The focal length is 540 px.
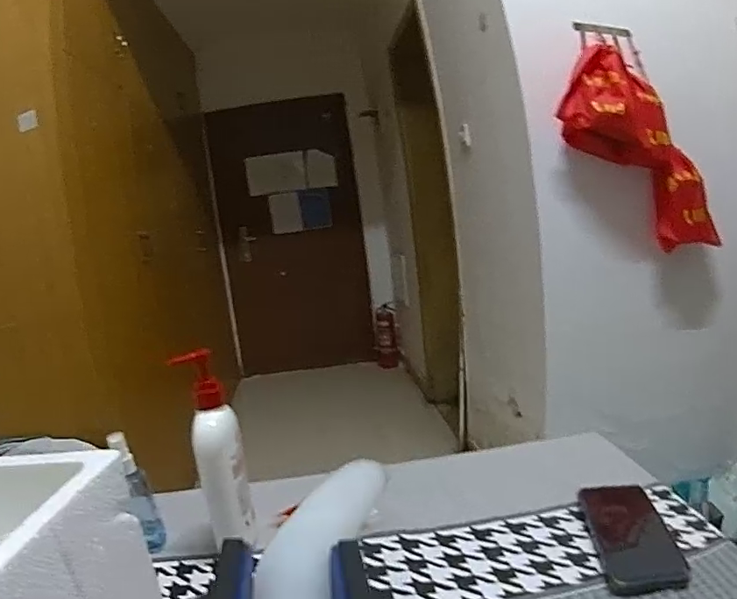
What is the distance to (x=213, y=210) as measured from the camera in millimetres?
3810

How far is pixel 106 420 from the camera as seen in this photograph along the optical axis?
4.760 feet

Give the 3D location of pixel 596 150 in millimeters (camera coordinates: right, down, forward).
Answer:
(622, -429, 1342)

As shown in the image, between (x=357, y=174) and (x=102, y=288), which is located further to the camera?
(x=357, y=174)

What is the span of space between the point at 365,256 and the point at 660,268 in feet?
9.05

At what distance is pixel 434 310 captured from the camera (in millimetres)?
2978

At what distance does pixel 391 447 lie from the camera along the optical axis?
2.52 metres

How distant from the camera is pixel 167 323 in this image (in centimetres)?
227.2

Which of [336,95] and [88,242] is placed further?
[336,95]

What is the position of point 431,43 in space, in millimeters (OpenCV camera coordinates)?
(291, -1086, 2074)

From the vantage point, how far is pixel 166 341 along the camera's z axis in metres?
2.19

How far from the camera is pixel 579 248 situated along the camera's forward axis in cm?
141.8

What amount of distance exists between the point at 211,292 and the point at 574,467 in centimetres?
308.6

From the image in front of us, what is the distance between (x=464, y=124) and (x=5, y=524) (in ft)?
6.11

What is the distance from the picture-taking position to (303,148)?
12.835ft

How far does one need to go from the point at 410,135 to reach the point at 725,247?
1.79 meters

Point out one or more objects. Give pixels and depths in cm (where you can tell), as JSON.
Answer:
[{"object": "small blue-tinted bottle", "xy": [135, 496]}, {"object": "red-pump white bottle", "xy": [223, 467], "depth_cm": 44.9}, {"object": "black phone", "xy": [634, 534], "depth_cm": 41.7}]

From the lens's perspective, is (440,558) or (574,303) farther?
(574,303)
